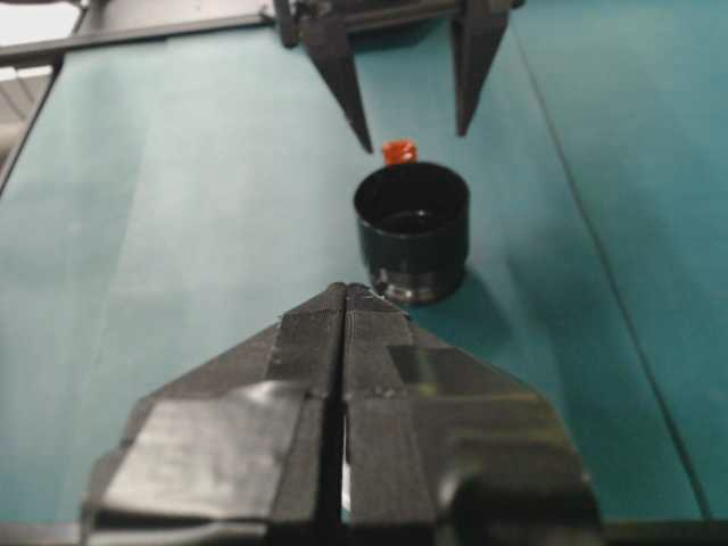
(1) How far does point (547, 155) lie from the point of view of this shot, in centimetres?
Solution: 56.3
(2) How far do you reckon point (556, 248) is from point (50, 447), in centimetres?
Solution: 34.6
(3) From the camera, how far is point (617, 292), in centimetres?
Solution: 45.4
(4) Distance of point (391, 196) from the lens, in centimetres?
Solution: 46.7
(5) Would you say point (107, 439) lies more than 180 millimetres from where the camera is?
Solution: Yes.
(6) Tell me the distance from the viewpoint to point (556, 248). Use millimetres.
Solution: 488
